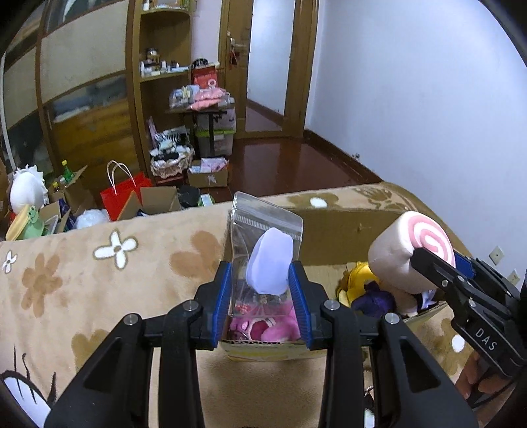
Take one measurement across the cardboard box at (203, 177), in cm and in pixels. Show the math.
Real size ~ 23.9 cm
Edges: (188, 178), (228, 177)
Size in the image = sqrt((228 - 188)**2 + (178 - 177)**2) = 40 px
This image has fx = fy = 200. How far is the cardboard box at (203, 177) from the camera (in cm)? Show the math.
Distance = focal length * real size / size in the image = 200 * 23.9 / 40 = 119.5 cm
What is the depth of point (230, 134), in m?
1.431
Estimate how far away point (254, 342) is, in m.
0.117
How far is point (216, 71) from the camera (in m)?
1.286
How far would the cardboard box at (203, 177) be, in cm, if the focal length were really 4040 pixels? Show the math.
Distance = focal length * real size / size in the image = 4040 * 23.9 / 40 = 2413.9 cm
